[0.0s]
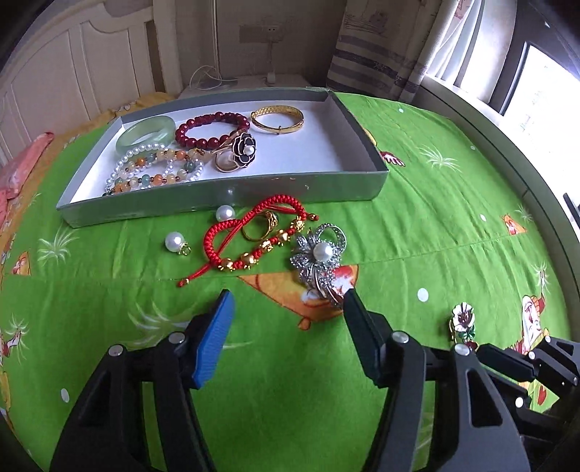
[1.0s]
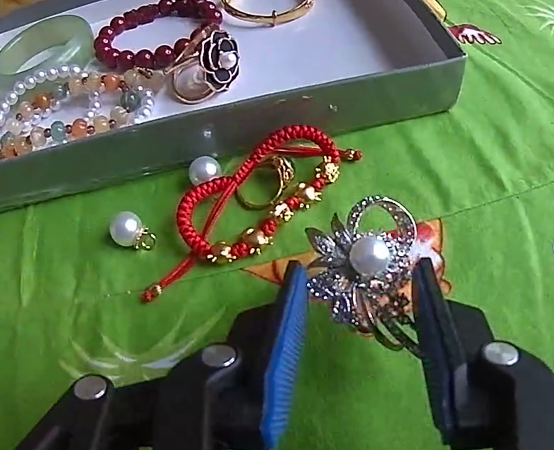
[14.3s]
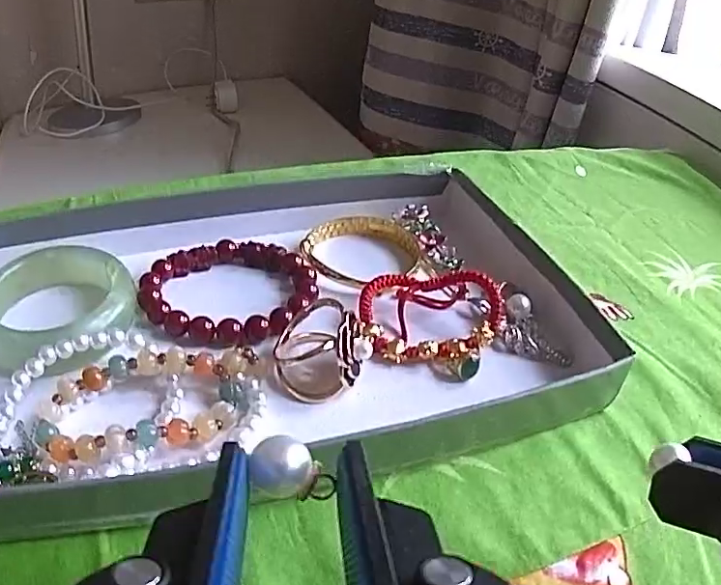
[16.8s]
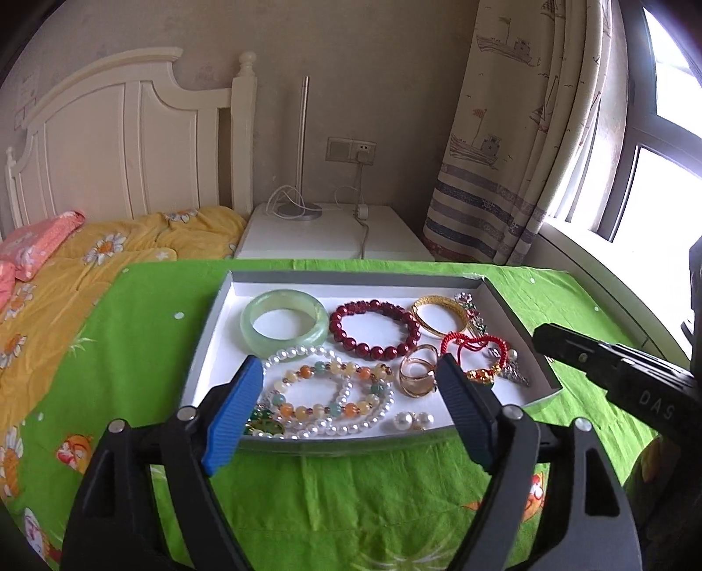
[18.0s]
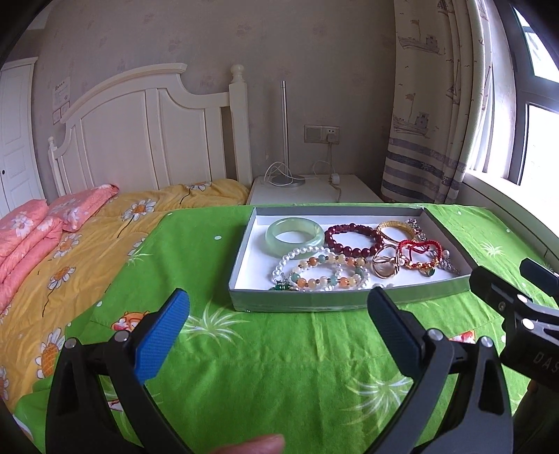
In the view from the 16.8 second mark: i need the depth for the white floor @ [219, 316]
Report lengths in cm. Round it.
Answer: Roughly 22 centimeters.
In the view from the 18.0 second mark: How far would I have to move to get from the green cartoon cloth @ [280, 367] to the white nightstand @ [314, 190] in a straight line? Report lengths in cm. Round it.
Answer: Roughly 77 centimeters.
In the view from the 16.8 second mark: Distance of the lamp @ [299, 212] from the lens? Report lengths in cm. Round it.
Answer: Roughly 84 centimeters.
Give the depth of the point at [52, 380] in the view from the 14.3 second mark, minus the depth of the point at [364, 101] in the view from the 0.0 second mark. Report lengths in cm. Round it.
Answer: -9 centimeters.
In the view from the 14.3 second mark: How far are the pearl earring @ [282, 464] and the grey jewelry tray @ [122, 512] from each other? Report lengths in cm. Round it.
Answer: Roughly 8 centimeters.
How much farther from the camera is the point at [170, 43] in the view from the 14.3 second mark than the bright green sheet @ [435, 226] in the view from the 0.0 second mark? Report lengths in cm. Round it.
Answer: 76 centimeters.
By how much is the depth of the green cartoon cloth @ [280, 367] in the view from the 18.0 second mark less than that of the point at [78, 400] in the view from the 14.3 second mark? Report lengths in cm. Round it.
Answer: 6 centimeters.
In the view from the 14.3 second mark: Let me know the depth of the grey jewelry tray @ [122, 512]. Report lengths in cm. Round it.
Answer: Roughly 17 centimeters.
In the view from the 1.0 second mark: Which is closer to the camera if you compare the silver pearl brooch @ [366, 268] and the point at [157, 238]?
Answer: The silver pearl brooch @ [366, 268].
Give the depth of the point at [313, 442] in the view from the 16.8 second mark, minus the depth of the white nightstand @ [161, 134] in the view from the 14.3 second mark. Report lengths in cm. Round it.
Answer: -67 centimeters.
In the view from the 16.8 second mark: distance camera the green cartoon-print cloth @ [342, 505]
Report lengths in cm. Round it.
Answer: Roughly 13 centimeters.
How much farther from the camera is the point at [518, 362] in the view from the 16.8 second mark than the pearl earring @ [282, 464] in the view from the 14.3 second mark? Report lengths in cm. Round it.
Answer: 10 centimeters.
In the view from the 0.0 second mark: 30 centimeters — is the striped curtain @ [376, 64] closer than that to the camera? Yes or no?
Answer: No.
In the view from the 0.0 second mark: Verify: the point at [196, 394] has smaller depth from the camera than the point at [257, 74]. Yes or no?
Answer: Yes.
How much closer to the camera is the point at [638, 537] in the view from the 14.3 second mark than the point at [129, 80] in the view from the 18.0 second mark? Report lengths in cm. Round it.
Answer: 51 centimeters.
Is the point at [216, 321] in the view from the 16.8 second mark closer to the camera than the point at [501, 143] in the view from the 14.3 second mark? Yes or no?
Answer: Yes.
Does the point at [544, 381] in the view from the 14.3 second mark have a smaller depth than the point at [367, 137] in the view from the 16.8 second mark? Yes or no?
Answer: Yes.
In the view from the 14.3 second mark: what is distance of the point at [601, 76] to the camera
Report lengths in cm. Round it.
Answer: Roughly 63 centimeters.
